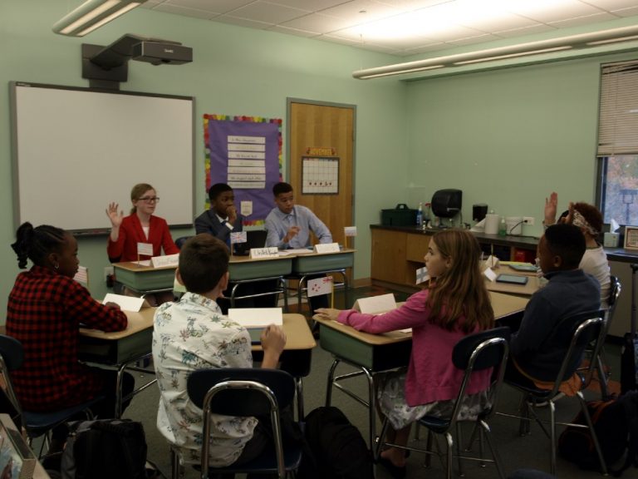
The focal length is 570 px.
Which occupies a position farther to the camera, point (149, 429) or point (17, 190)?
point (17, 190)

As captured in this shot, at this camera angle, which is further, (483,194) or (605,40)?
(483,194)

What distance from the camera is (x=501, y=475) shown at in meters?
2.34

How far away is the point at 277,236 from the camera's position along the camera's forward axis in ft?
16.7

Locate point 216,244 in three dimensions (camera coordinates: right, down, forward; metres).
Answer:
(-0.36, 0.02, 1.99)

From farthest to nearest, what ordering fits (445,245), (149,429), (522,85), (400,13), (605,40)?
(522,85)
(400,13)
(605,40)
(149,429)
(445,245)

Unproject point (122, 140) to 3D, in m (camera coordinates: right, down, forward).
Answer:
(-1.72, -0.87, 5.02)

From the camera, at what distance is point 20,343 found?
7.01 ft

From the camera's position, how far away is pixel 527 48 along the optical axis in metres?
4.62

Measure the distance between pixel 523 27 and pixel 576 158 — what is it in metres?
1.37

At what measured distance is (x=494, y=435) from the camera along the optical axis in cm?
321

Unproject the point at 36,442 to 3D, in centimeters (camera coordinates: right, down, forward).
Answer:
(-152, 109, 308)

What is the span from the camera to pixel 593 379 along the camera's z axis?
4.02m

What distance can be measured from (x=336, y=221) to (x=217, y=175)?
1.67m

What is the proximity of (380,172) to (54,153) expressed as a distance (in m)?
3.82

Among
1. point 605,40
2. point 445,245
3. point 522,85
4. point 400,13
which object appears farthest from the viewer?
point 522,85

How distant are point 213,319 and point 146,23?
4.12 metres

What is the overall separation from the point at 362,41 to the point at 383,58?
2.41 feet

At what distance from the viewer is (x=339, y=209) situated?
6.79 meters

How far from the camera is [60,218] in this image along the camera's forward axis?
188 inches

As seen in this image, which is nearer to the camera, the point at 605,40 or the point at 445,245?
the point at 445,245

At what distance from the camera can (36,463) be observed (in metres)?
1.20

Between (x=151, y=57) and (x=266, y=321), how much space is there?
8.83 feet
